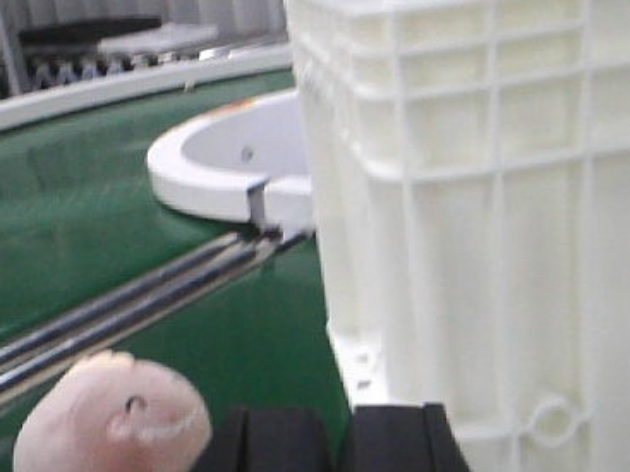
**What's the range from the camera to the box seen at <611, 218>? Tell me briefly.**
From the lens, the box seen at <611, 218> is about 26.7 cm away.

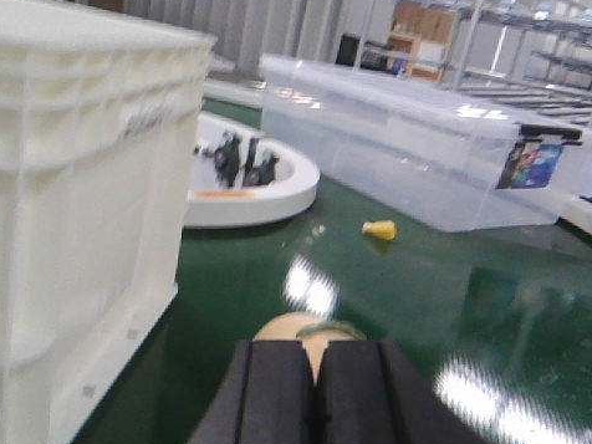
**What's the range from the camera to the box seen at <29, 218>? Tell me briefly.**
From the lens, the box seen at <29, 218> is about 27.1 cm away.

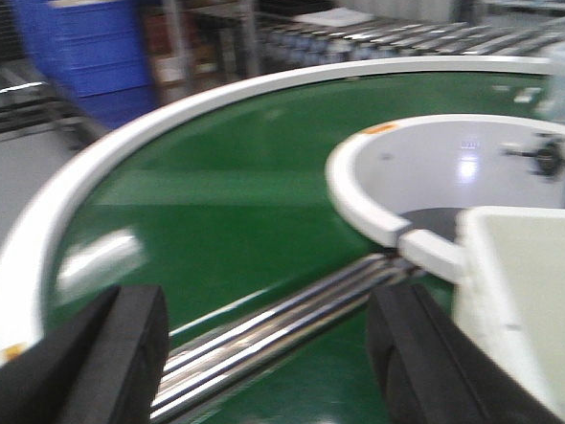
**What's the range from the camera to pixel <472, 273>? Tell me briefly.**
From the lens, pixel <472, 273> is about 38.6 cm away.

